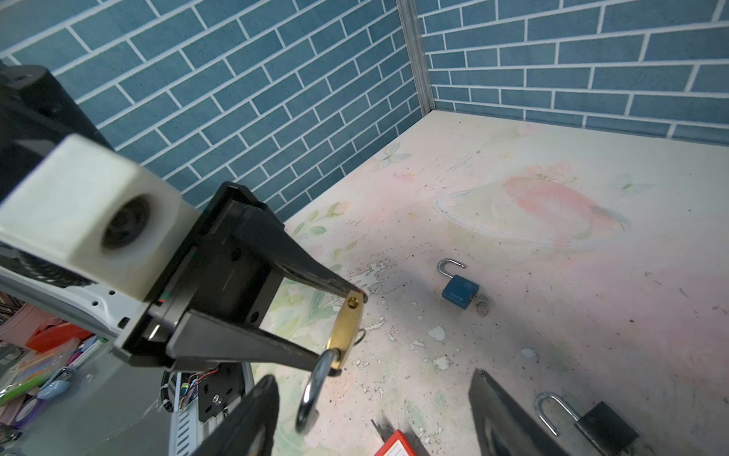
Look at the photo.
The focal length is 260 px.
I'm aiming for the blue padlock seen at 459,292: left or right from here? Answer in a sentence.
The blue padlock seen at 459,292 is positioned to the gripper's right.
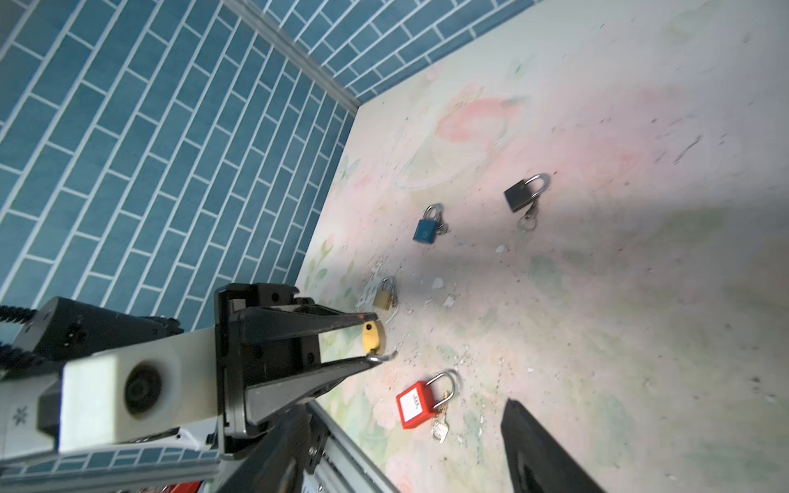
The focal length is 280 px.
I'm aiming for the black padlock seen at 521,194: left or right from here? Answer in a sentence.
The black padlock seen at 521,194 is positioned to the gripper's right.
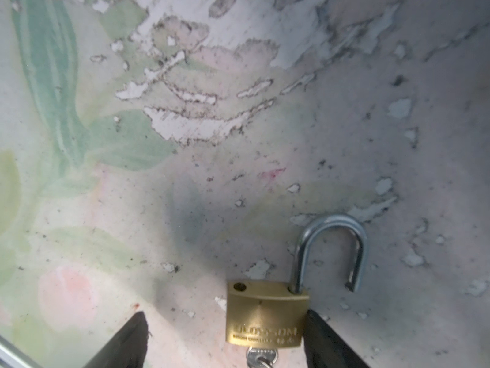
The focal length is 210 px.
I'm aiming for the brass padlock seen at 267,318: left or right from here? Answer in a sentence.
The brass padlock seen at 267,318 is positioned to the gripper's right.
